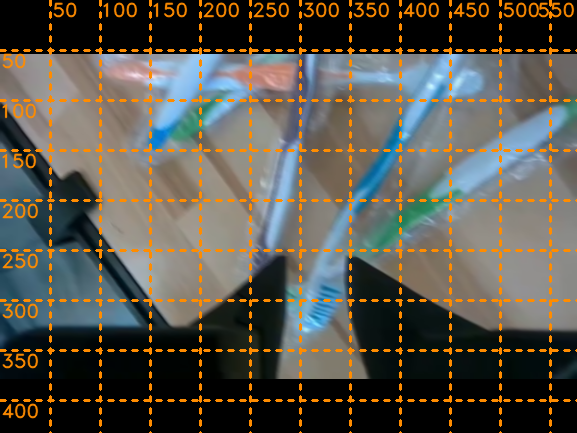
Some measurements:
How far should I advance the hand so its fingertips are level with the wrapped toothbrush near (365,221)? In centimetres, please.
4.8 cm
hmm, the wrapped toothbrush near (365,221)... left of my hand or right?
Right
